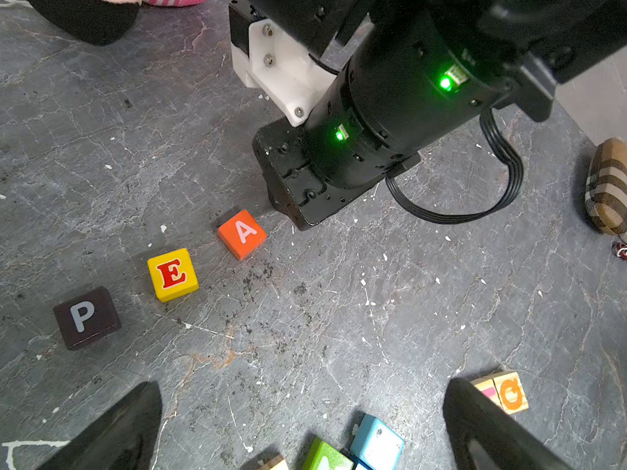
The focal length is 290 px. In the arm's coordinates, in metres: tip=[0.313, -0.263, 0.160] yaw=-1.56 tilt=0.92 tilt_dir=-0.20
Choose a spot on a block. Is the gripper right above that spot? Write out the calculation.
Block: pixel (242, 233)
Going straight down, the gripper lands at: (253, 386)
Error right in the picture: about -0.018 m
Error up in the picture: about 0.108 m
Picture right, in the arm's axes = (cos(yaw), sin(yaw)) = (cos(-1.56), sin(-1.56)) = (0.011, -1.000)
Picture up, in the arm's axes = (-sin(yaw), cos(yaw)) = (1.000, 0.011)
Move = error right * picture right + error up * picture up = -0.018 * (0.011, -1.000) + 0.108 * (1.000, 0.011) = (0.108, 0.019) m
Goal = tip + move = (0.313, -0.263) + (0.108, 0.019) = (0.421, -0.244) m
Length of the move = sqrt(0.108^2 + 0.019^2) = 0.110 m
Lined up (within 0.02 m)? 0.110 >= 0.02, so no
